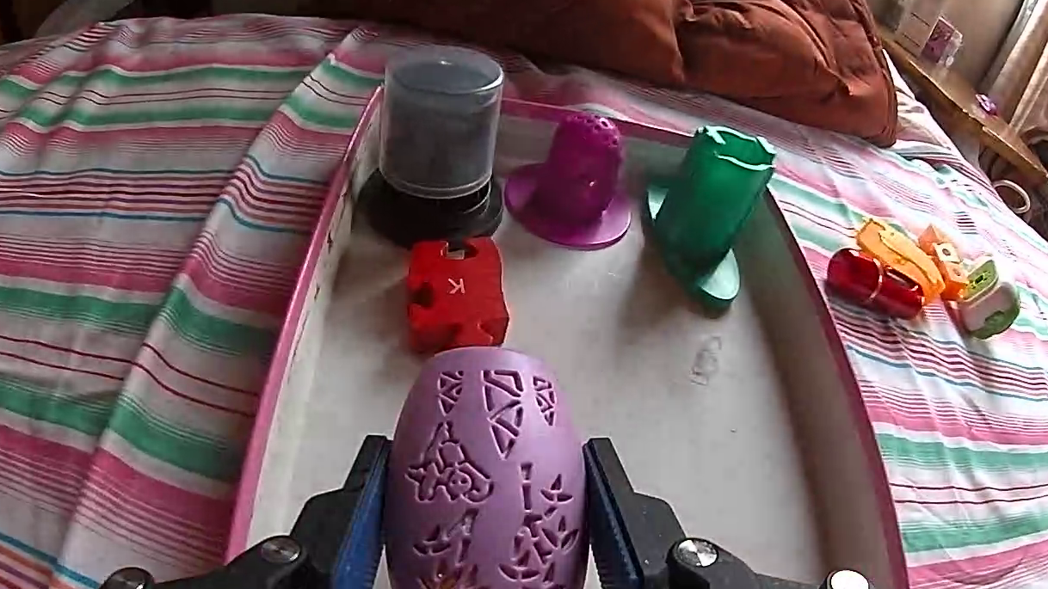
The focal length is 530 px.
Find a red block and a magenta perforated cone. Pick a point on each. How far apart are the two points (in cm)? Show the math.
Red block: pixel (456, 304), depth ≈ 16.9 cm
Magenta perforated cone: pixel (576, 184), depth ≈ 20.8 cm
Offset in the image plane ≈ 6.8 cm
Depth offset = 20.8 - 16.9 = 3.9 cm
Straight-line distance = √(offset in the image plane² + depth offset²) = √(6.8² + 3.9²) = 7.8 cm
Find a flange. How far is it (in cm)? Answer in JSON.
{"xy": [714, 210], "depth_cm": 19.7}
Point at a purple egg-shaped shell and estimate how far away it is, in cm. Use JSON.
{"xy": [488, 515], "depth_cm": 8.9}
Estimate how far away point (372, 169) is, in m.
0.223
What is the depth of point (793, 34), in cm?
32.4
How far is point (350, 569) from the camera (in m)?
0.073
